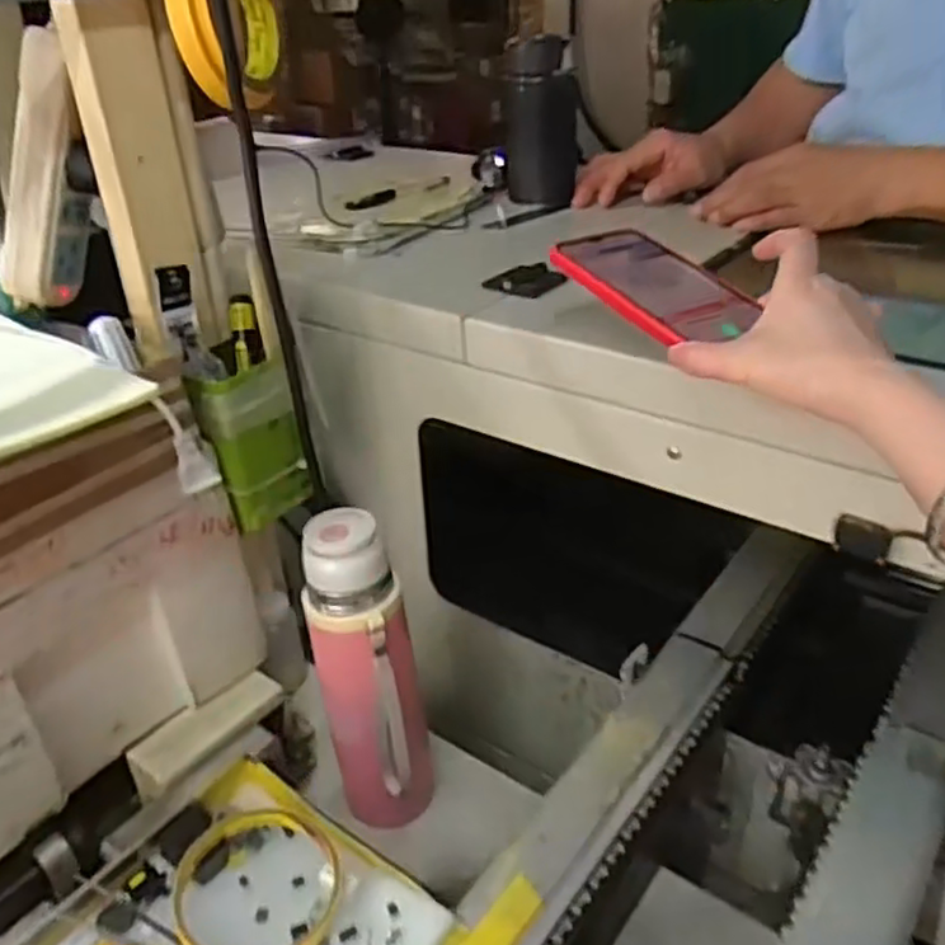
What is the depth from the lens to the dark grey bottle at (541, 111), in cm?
85.9
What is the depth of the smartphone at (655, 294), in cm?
52.5
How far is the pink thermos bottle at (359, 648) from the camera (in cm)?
57.4
